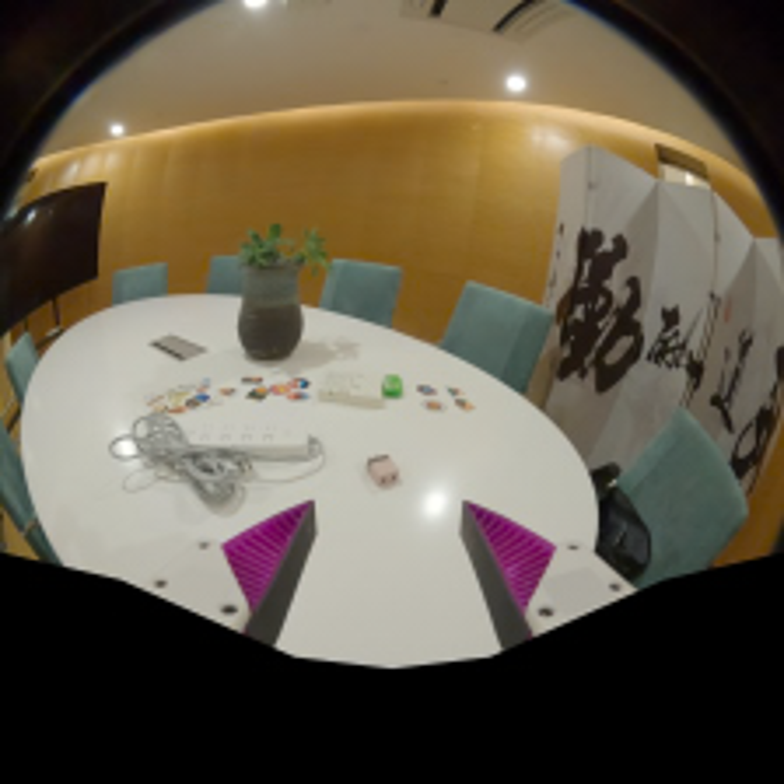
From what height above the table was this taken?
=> 370 mm
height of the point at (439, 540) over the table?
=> 0 mm
